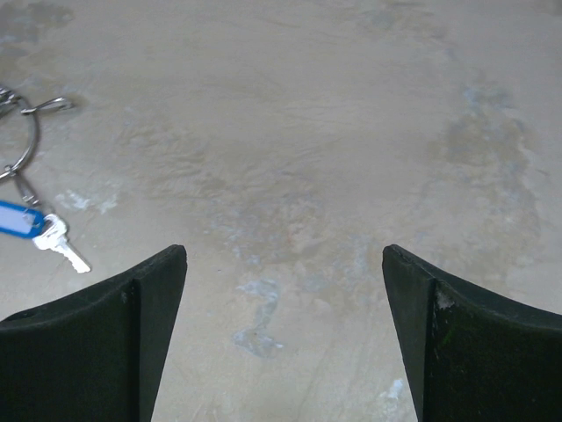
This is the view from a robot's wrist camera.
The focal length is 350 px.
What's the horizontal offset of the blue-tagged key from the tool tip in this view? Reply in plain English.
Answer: The left-right offset of the blue-tagged key with respect to the end effector is 19.6 centimeters left.
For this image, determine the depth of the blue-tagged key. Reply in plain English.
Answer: The z-distance from the camera to the blue-tagged key is 25.3 centimeters.
